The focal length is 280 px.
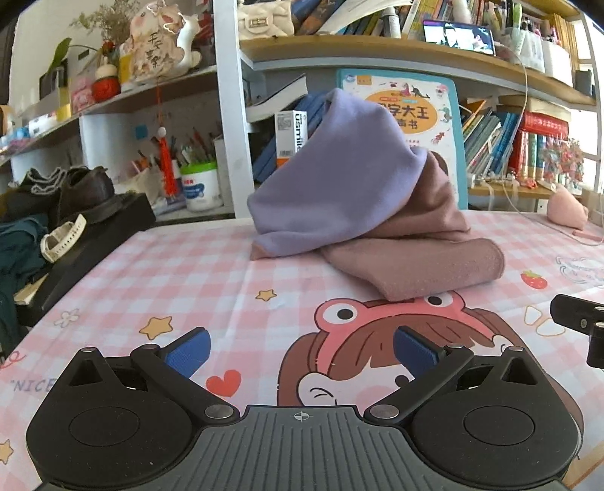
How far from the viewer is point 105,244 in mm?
385

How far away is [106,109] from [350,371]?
0.768 meters

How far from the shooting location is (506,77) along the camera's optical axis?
42.5 centimetres

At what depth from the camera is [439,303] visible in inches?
9.34

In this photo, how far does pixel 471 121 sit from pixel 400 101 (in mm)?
199

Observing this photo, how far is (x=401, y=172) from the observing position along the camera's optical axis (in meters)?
0.274

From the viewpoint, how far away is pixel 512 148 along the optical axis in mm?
508

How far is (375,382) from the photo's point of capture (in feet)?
0.551

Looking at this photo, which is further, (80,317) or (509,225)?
(509,225)

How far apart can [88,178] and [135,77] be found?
0.720ft

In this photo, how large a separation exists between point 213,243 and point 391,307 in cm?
27.5

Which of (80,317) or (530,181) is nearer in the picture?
(80,317)

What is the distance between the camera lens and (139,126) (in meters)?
0.692

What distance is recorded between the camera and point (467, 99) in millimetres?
527

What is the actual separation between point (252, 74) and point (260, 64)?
0.064m

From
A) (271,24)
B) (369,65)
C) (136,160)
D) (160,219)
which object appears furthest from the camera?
(136,160)

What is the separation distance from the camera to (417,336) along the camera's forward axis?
0.115 metres

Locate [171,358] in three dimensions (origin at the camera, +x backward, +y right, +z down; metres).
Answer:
(-0.093, -0.050, 0.037)

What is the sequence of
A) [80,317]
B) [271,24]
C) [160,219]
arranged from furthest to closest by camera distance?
1. [160,219]
2. [271,24]
3. [80,317]

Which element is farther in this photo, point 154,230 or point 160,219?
point 160,219

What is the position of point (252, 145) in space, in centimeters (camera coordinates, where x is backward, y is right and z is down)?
(-52.6, -10.2, -22.9)

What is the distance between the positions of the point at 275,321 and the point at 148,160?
26.04 inches

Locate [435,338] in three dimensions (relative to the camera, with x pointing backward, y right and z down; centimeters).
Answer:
(-19.7, 10.2, 6.1)
